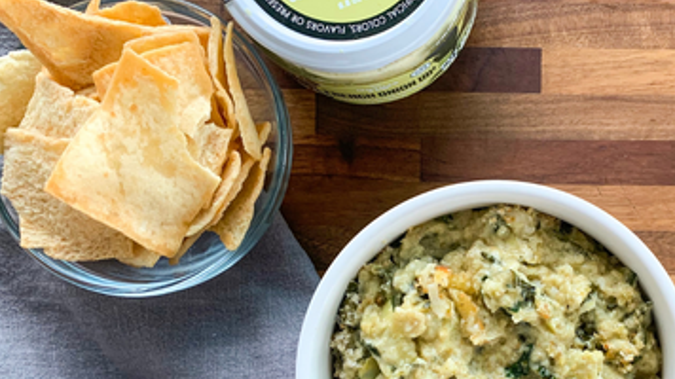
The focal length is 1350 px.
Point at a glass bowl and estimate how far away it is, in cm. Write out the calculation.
Pixel: (209, 243)
Opposite edges: (84, 285), (266, 69)
Span in pixels = √((266 − 84)² + (285 − 69)²) = 282 px
Real span ≈ 10.5 cm
Distance from the camera = focal length × real span ÷ span in pixels = 1350 × 10.5 ÷ 282 = 50.3 cm
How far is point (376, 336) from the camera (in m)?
0.445
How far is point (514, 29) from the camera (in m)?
0.525
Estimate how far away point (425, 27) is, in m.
0.453
